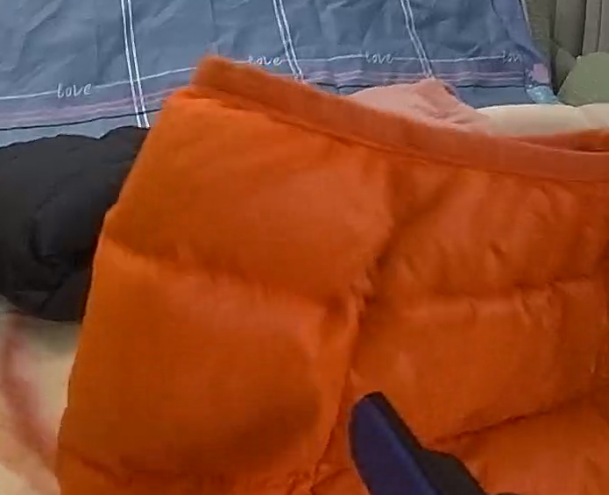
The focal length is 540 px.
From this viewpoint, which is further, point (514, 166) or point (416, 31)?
point (416, 31)

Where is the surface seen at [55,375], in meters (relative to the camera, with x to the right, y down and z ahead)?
(-0.150, 0.080, 0.298)

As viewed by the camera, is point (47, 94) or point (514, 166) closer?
point (514, 166)

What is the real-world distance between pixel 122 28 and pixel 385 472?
41.11 inches

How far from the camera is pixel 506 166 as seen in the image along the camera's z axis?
0.479ft

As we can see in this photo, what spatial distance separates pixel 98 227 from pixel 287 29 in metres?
0.855

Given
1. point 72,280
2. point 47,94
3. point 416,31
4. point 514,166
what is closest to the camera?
point 514,166

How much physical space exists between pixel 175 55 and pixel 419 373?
0.970 meters

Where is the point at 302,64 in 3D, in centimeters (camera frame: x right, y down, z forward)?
(0.9, -36.9, 105.6)

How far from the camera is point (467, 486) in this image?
8.7 centimetres

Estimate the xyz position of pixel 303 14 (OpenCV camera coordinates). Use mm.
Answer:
(20, -493, 1081)

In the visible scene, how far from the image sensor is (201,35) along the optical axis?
3.303ft

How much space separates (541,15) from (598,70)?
27.3cm

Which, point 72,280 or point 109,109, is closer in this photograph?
point 72,280

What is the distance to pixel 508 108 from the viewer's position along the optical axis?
2.711 feet

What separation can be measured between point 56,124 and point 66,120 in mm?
20

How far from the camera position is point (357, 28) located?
3.665 feet

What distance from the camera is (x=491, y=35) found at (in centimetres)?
122.6

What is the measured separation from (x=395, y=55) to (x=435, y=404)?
1.095 metres

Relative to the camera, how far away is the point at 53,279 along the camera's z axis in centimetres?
32.1

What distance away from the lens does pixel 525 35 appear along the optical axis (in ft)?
4.152

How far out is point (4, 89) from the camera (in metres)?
0.862

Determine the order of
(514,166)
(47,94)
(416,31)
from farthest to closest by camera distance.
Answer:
(416,31), (47,94), (514,166)
